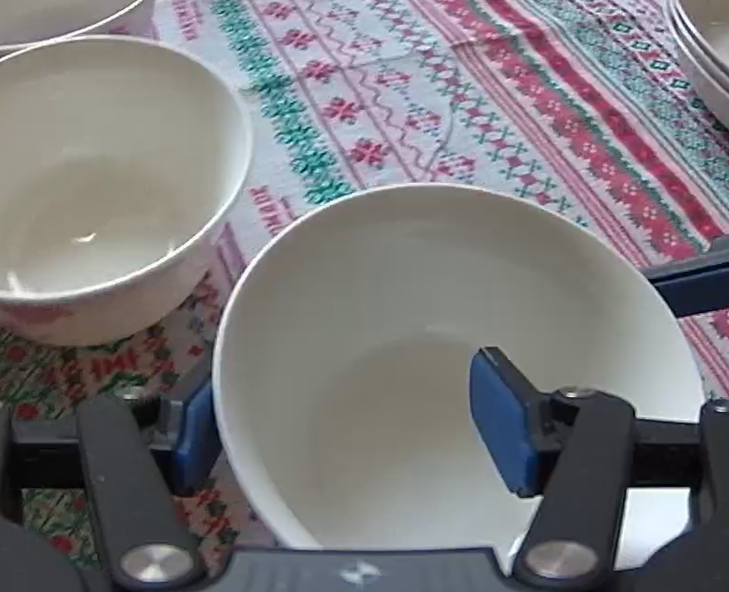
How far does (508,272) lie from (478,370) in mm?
38

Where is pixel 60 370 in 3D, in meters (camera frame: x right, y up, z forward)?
(-0.095, -0.026, 0.203)

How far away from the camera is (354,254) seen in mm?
167

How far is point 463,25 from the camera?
1.120 feet

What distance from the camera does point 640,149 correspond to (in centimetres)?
30.3

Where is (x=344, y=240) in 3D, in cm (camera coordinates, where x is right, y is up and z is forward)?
(-0.5, 1.3, 16.6)

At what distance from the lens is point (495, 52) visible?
33.2cm

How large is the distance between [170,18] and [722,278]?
27.9cm

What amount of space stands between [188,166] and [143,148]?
2.1 cm

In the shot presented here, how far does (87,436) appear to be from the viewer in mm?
92

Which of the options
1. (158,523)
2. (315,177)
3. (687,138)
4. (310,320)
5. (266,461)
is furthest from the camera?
(687,138)

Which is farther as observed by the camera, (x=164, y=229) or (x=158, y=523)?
(x=164, y=229)

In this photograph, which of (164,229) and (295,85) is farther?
(295,85)

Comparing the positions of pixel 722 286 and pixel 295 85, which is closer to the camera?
pixel 722 286

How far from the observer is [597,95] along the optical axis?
32.3 cm

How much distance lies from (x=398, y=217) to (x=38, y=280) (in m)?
0.129

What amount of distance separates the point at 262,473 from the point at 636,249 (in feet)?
0.638

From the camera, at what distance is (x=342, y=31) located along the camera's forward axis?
32.7 centimetres

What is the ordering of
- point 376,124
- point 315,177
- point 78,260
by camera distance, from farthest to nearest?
1. point 376,124
2. point 315,177
3. point 78,260

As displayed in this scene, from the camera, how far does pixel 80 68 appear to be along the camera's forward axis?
21.6cm

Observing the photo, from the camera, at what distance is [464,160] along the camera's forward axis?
0.924 feet

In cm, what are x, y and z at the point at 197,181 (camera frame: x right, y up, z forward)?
(-5.6, 3.8, 22.4)

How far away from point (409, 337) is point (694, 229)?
6.71 inches
